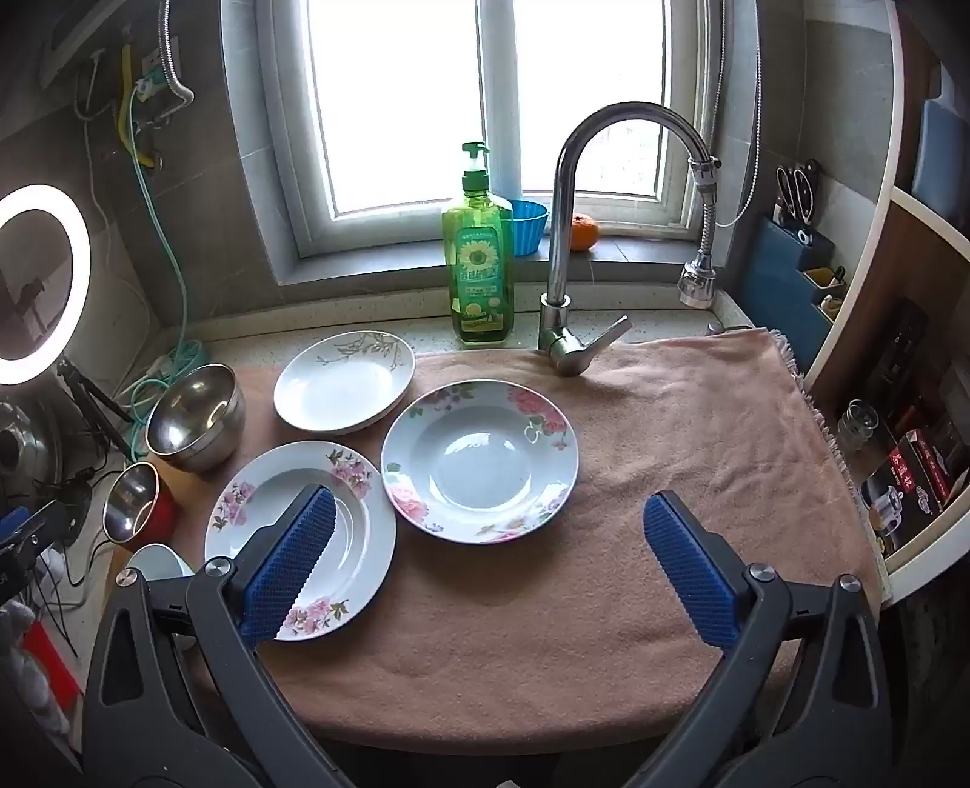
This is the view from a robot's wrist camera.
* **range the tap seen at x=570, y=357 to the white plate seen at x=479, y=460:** 16.2 cm.
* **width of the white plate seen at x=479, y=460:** 17.8 cm.
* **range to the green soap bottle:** 42.9 cm.
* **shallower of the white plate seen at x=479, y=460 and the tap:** The white plate.
